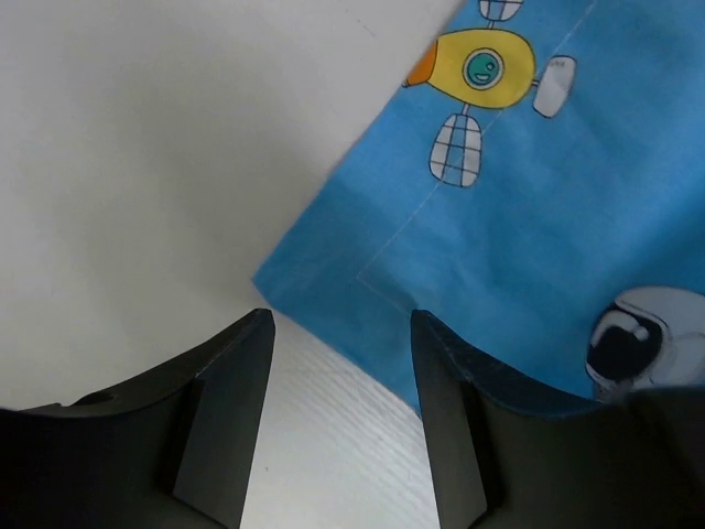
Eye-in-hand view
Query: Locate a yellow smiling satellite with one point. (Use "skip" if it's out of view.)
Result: 480,68
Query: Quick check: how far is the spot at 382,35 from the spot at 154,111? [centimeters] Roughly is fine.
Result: 8 centimetres or so.
